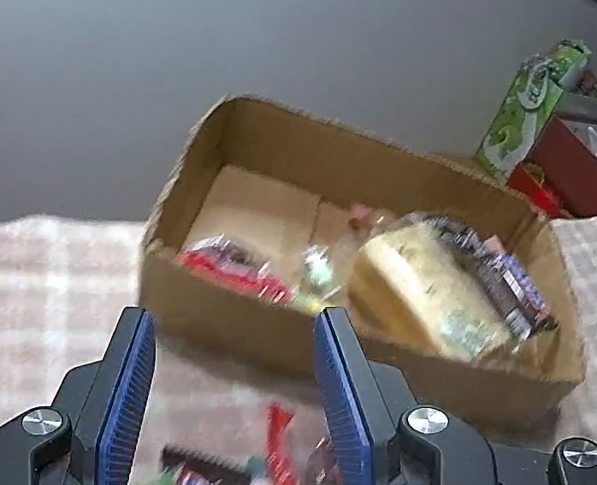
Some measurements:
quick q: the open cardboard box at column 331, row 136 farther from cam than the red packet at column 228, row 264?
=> Yes
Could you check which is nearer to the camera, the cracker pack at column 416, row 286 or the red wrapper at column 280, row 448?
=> The red wrapper
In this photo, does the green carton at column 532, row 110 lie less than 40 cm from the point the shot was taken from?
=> No
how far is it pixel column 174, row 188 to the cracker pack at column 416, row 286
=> 15.1 cm
